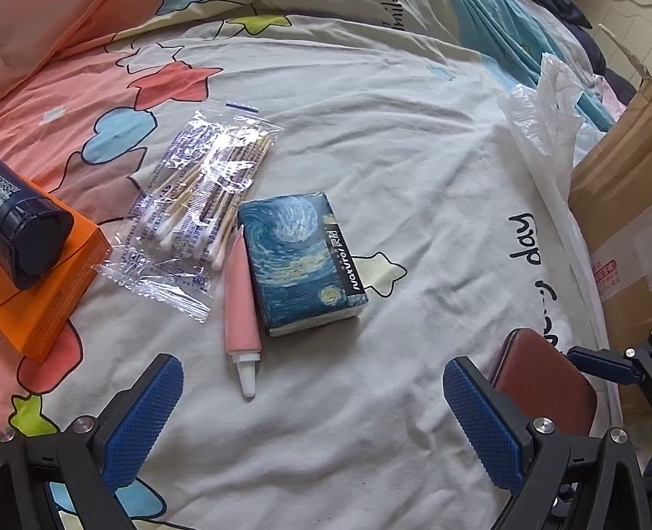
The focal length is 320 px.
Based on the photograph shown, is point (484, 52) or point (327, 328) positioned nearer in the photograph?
point (327, 328)

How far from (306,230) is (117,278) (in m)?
0.101

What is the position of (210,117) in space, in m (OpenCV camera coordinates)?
(-0.076, -0.099, 0.185)

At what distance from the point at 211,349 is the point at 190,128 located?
138 millimetres

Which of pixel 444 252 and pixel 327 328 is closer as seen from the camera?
pixel 327 328

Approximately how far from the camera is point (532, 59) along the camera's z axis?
0.352 metres

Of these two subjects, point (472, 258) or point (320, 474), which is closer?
point (320, 474)

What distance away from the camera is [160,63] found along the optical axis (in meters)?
0.224

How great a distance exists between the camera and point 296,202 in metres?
0.151

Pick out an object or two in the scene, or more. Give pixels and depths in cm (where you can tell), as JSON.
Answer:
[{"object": "pink tube", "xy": [241, 296], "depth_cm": 13.3}, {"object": "dark bottle", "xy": [11, 219]}, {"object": "orange box", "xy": [36, 286]}, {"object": "starry-print tissue pack", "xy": [302, 260], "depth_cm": 13.7}]

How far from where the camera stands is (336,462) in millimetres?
122

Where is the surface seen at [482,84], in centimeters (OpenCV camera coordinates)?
(19.7, -22.3, 31.3)

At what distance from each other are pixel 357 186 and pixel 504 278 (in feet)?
0.362

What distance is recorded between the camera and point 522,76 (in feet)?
1.190

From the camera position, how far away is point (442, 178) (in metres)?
0.208

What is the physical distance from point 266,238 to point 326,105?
0.138 metres

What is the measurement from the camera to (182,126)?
7.51 inches

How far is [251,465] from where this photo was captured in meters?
0.115
